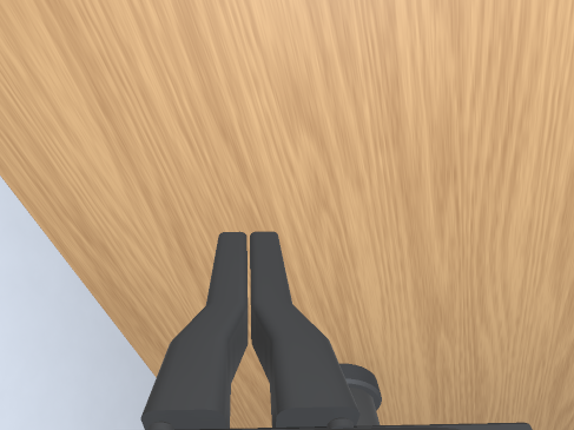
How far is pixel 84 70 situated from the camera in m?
0.212

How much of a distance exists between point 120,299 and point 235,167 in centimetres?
17.2

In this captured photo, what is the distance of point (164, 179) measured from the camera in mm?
260

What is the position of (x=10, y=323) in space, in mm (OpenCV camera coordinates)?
(-395, 155, 501)

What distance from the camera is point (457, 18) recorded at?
21.6 cm

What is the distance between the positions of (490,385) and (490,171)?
281 millimetres

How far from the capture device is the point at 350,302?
34.7 cm

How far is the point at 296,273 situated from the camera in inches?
12.68

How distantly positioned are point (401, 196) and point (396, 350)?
18.7cm

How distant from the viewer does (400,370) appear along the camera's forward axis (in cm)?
41.2

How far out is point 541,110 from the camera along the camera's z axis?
0.829 ft

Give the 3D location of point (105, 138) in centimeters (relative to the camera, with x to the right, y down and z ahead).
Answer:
(-12.3, -5.2, 23.8)

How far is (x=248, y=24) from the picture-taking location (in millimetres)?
207

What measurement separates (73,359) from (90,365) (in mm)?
45

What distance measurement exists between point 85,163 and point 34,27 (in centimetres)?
8.8

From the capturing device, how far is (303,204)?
0.281 meters

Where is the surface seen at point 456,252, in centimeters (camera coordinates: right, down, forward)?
(13.7, 3.0, 32.0)
